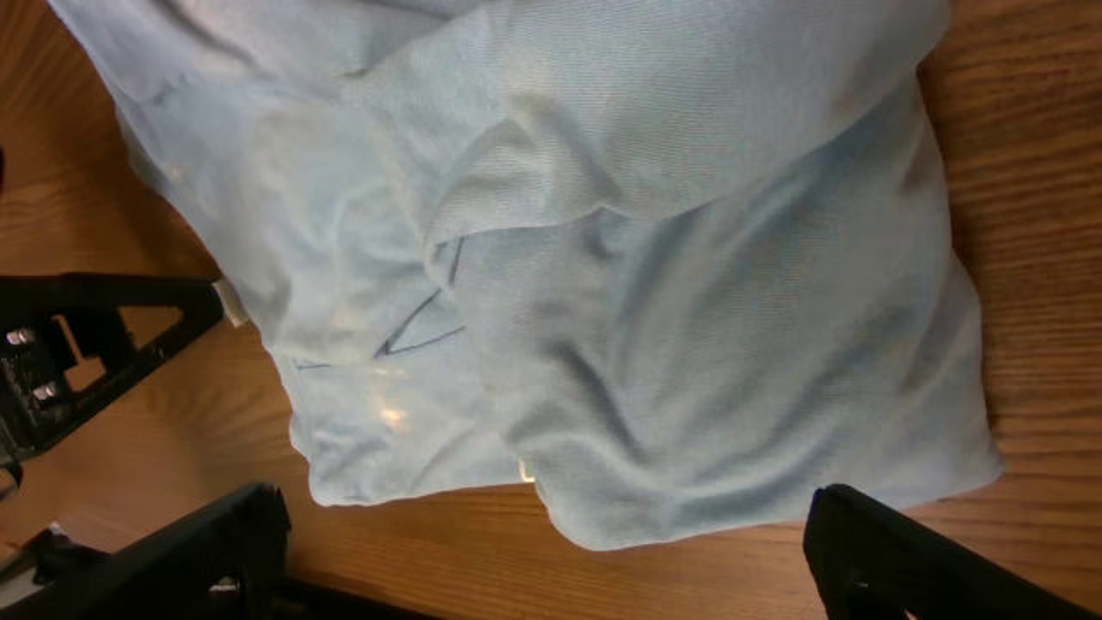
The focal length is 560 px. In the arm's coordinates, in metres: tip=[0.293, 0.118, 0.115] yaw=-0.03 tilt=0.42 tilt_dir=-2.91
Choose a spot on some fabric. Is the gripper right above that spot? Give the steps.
Fabric: pixel (569, 214)
Spot straight below the gripper: (672, 273)
Error right in the picture ≈ -0.032 m
Error up in the picture ≈ 0.016 m
Picture right, in the arm's axes = (cos(yaw), sin(yaw)) = (cos(-0.03), sin(-0.03)) = (1.000, -0.030)
Picture up, in the arm's axes = (-sin(yaw), cos(yaw)) = (0.030, 1.000)
Move = error right · picture right + error up · picture up = -0.032 · (1.000, -0.030) + 0.016 · (0.030, 1.000) = (-0.032, 0.017) m
New position = tip + move = (0.293, 0.118) + (-0.032, 0.017) = (0.261, 0.135) m
Length of the move = √((-0.032)² + 0.017²) = 0.036 m
Lined up (within 0.02 m)? 0.036 ≥ 0.02, so no
